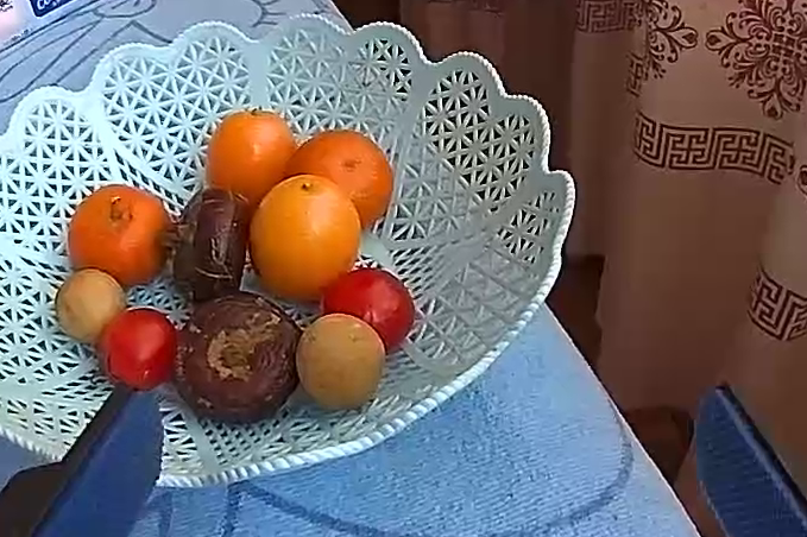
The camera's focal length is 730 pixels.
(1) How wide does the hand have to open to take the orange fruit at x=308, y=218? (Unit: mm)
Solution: 39 millimetres
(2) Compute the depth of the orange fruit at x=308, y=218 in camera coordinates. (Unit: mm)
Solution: 226 millimetres
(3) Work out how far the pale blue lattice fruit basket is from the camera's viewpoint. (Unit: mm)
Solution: 254 millimetres
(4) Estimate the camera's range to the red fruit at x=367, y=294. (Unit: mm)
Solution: 224 millimetres
